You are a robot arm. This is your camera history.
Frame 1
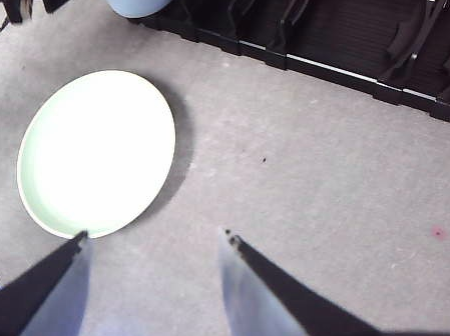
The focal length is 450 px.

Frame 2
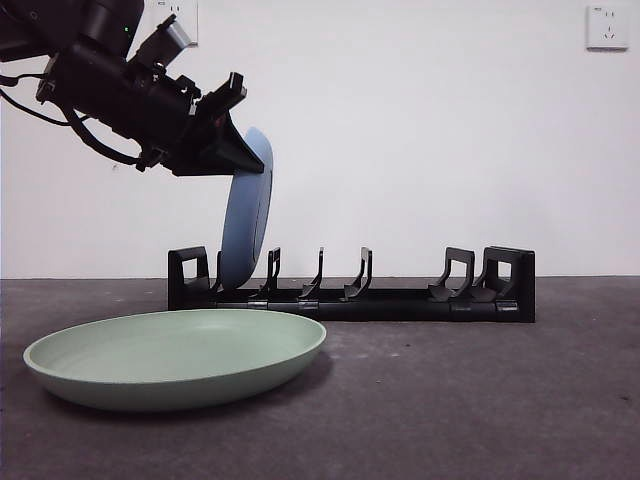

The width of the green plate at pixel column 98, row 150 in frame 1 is 0.200 m.
